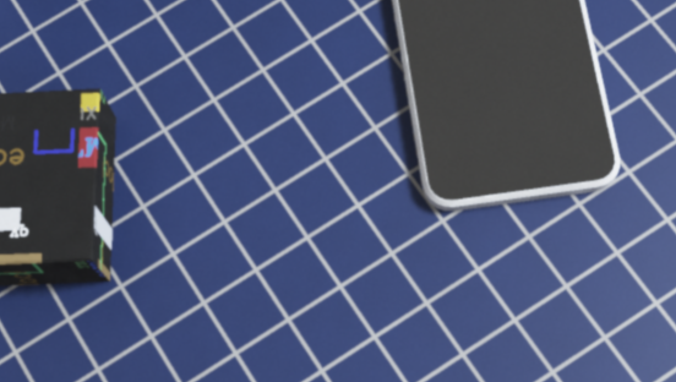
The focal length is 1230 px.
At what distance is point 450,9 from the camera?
499mm

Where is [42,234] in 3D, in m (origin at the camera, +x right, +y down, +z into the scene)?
(-0.109, 0.016, 0.452)

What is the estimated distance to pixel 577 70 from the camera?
48.7 cm

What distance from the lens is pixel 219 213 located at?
1.586 ft

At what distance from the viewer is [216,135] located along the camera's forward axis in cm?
49.5

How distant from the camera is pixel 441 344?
0.461 m

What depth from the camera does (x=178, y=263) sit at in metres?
0.477

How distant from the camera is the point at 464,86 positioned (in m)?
0.488

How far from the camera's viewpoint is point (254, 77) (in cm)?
50.3

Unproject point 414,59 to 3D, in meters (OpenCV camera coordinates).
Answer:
(0.030, -0.052, 0.493)
